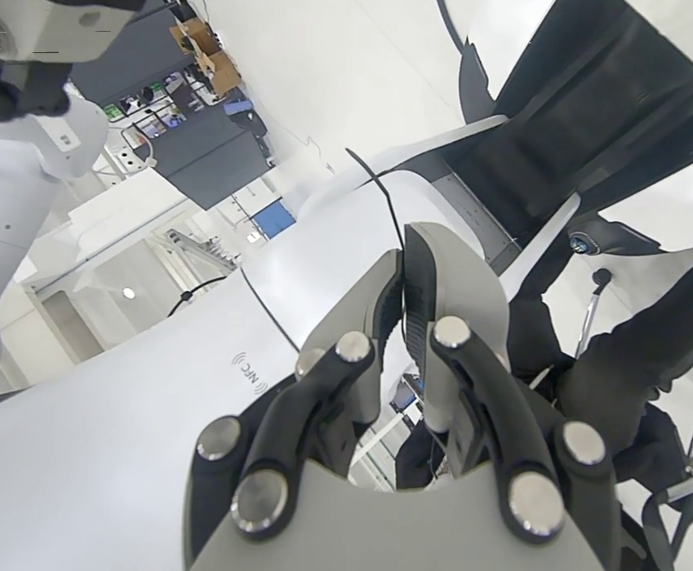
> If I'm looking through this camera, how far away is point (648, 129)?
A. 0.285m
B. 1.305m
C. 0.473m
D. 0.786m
C
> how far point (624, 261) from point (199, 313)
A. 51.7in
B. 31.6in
A
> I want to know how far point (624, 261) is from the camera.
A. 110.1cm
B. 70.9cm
A
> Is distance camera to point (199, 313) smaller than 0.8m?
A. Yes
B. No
A
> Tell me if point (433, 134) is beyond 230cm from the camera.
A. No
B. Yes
A
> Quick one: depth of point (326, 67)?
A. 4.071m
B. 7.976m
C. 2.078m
C
